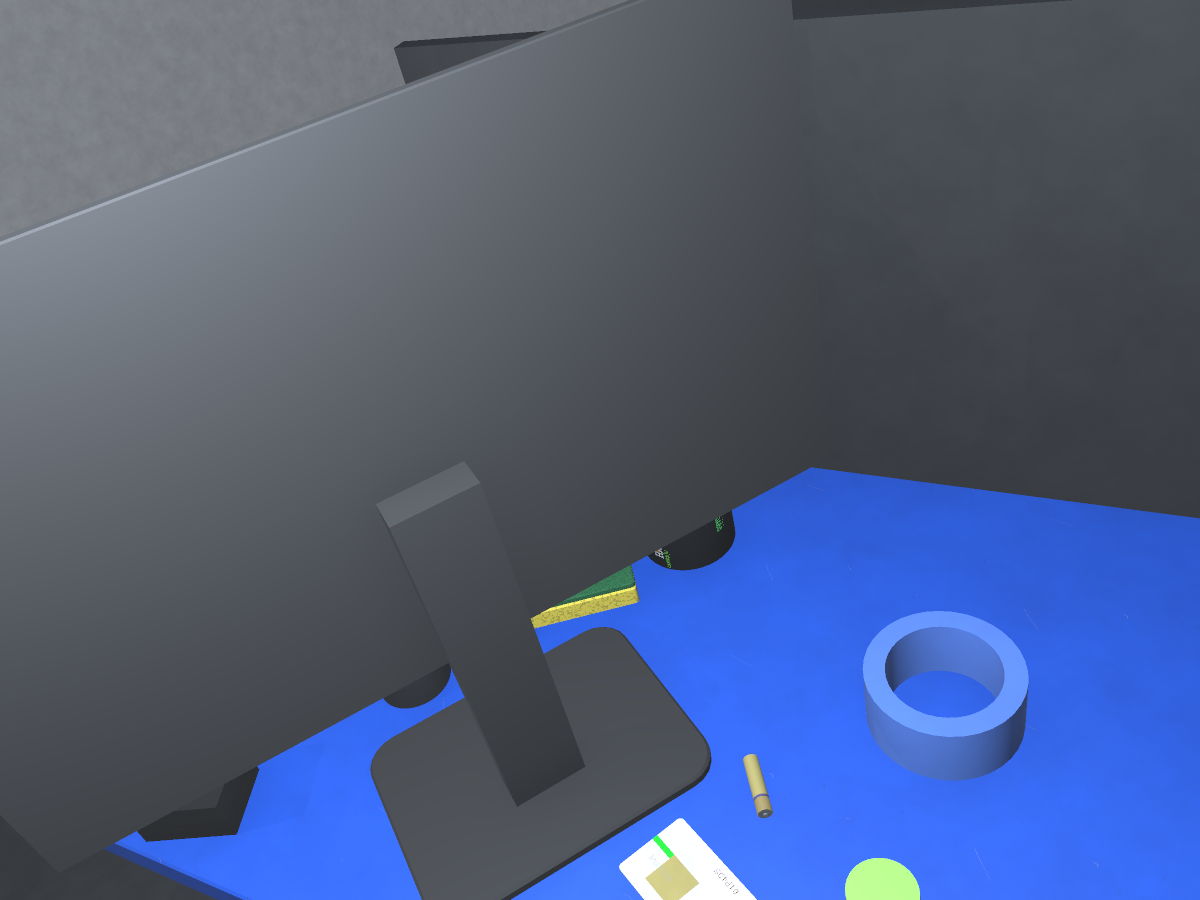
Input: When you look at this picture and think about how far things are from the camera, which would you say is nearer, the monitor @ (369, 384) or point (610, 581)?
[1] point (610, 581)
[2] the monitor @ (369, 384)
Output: [2]
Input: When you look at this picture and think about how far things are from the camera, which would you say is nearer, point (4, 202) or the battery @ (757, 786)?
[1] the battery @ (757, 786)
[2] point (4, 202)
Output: [1]
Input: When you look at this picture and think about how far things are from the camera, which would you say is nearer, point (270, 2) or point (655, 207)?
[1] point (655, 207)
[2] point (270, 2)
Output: [1]
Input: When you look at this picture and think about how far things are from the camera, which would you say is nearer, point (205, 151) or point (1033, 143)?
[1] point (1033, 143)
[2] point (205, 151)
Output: [1]
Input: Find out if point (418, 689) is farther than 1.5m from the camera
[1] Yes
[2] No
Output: [2]
